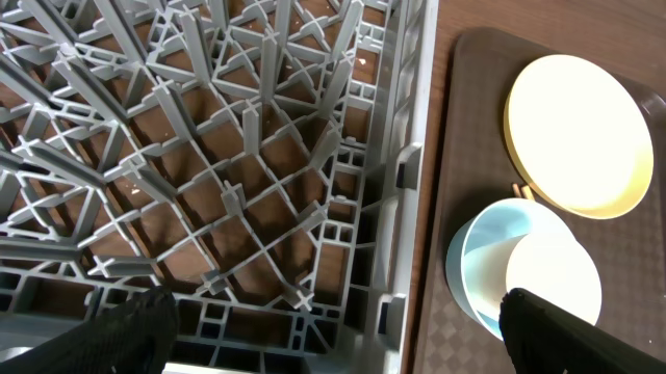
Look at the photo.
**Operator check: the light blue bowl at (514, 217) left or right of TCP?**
right

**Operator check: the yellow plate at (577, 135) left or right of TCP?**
right

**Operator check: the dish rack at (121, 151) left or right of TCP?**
left

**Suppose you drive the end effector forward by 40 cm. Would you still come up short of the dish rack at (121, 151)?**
no

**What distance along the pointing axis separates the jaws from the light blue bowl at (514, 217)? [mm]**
189 mm

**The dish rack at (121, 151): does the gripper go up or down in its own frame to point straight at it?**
down

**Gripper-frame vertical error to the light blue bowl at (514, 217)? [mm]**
86 mm down

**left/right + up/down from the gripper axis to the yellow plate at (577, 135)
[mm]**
271 mm right, 41 mm down

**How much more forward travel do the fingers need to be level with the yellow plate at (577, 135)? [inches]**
11.5 in

